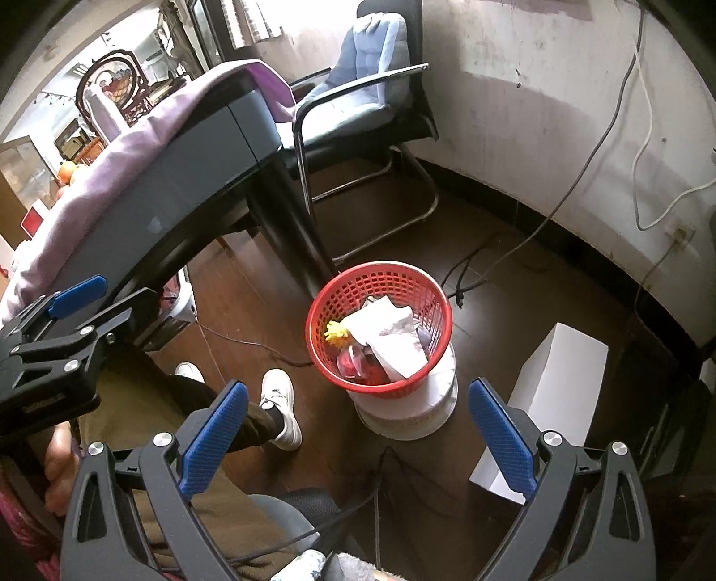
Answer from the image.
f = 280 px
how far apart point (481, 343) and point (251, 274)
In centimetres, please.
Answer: 94.9
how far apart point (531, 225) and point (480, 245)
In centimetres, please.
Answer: 23.0
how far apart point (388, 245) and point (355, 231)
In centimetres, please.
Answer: 17.5
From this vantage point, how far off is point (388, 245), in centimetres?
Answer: 103.1
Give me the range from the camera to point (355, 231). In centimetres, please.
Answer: 111.7
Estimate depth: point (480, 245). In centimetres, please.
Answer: 93.6
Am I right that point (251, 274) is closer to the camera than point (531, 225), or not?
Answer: No.
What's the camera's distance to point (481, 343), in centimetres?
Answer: 75.7
